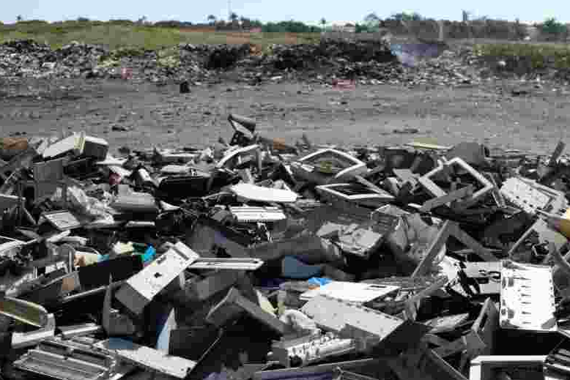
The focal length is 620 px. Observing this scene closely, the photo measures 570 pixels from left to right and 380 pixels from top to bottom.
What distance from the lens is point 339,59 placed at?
82.6 ft

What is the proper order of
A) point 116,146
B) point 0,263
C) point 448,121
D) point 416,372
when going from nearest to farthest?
point 416,372 < point 0,263 < point 116,146 < point 448,121

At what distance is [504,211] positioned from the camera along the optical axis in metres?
5.69

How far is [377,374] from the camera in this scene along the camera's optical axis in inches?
128

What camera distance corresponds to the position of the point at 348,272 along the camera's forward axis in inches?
195

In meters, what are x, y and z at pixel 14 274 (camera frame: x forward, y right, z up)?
(4.73, -2.00, -0.63)

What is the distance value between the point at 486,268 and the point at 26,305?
10.5 ft

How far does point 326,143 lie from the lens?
38.7 feet

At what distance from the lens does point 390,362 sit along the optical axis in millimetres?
3225

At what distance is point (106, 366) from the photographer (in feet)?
12.0

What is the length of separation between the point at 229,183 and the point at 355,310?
3.08 m

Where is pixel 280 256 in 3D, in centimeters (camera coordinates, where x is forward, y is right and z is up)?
(476, -4, -51)

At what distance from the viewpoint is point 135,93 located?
19434mm

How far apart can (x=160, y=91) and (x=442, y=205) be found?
15658 millimetres

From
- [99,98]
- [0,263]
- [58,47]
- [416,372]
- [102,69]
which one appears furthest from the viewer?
[58,47]

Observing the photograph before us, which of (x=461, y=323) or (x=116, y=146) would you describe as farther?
(x=116, y=146)

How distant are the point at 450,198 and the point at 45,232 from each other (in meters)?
3.61

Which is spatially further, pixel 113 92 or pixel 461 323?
pixel 113 92

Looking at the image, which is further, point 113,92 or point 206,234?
point 113,92

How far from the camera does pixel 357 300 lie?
12.9 feet

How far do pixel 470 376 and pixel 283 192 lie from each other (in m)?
3.10

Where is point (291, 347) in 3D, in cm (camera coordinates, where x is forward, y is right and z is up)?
(339, 4, -86)

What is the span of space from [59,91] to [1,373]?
17.4 metres
